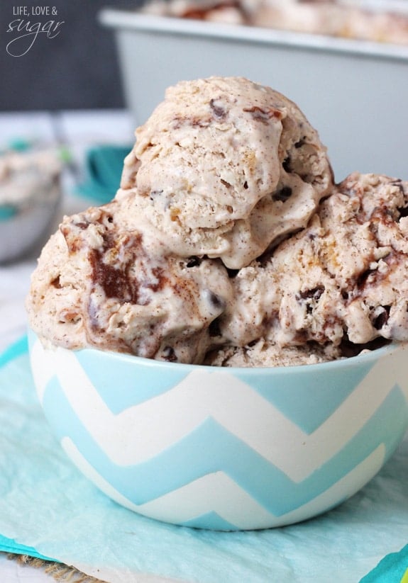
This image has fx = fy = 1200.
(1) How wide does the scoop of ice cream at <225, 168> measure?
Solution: about 60 mm
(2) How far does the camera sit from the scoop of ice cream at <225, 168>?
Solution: about 347 mm
